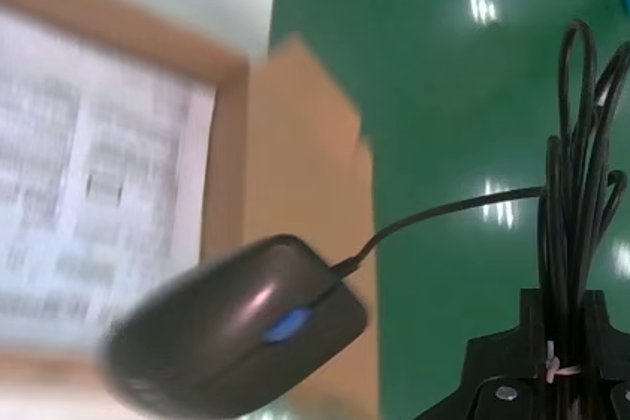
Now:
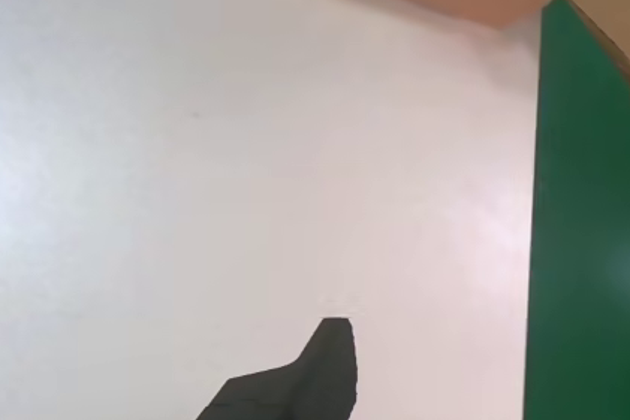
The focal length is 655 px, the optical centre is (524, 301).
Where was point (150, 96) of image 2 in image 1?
out of view
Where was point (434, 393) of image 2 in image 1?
out of view
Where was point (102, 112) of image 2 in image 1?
out of view
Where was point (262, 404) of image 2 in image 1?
on the gripper
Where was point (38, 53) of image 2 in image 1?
out of view
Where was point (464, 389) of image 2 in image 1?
out of view
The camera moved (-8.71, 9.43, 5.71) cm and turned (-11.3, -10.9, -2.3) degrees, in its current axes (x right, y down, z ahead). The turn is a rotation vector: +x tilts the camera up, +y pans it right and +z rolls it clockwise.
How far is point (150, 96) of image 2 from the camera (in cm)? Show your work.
Same point in image 1: out of view, so can't triangulate
Depth by eye ≈ 27.1 cm
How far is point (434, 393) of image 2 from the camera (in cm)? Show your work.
Same point in image 1: out of view, so can't triangulate
Depth by eye ≈ 33.2 cm
